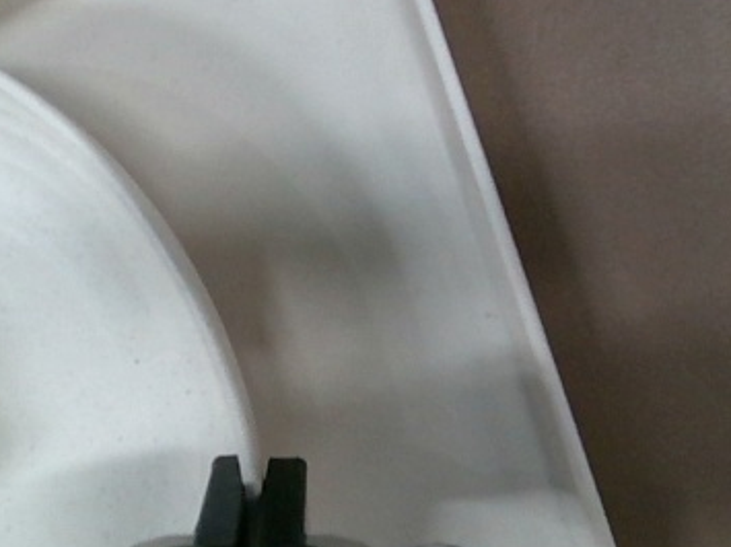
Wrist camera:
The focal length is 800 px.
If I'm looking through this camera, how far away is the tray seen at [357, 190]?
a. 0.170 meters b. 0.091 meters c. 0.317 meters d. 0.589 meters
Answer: a
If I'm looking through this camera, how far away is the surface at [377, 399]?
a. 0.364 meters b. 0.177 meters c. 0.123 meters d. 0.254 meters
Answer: b
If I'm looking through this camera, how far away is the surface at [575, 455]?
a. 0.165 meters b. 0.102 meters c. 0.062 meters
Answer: a
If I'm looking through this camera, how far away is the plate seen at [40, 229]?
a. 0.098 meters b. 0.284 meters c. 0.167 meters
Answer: c
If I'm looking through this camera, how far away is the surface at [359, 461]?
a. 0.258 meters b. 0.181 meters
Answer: b
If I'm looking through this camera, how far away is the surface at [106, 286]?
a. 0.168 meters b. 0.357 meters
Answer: a
